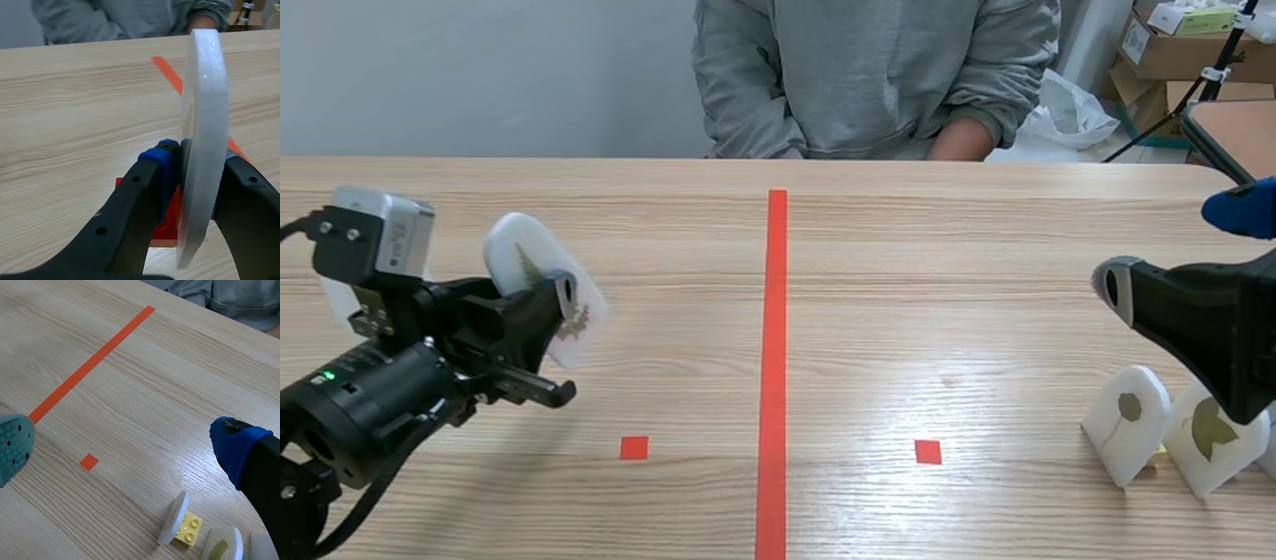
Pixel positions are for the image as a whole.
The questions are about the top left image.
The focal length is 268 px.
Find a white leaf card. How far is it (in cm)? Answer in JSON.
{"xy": [208, 109], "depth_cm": 9.3}
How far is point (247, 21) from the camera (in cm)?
176.0
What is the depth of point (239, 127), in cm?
32.8
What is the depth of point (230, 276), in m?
0.20
